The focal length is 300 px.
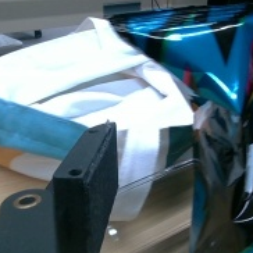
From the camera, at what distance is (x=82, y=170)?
0.248 feet

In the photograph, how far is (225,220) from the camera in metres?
0.14

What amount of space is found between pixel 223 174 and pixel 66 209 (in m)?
0.10

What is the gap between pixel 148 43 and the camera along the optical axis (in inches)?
5.20

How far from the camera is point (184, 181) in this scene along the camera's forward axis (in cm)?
29.8

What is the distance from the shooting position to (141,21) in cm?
14.3

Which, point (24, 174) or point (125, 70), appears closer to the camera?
point (24, 174)

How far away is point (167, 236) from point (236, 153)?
0.14 metres

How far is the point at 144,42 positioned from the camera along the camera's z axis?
5.21 inches

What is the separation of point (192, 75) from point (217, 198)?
6.3 cm

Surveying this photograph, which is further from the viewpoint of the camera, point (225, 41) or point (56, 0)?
point (56, 0)

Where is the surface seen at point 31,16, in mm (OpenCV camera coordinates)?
(-413, -487, 1385)

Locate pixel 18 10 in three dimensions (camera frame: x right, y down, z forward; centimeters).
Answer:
(-45.3, -49.5, 134.4)

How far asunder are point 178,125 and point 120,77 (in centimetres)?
19.5

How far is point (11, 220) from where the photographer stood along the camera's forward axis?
0.207ft

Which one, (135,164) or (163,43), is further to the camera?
(135,164)

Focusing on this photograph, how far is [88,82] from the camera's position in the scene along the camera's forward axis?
39.1 cm
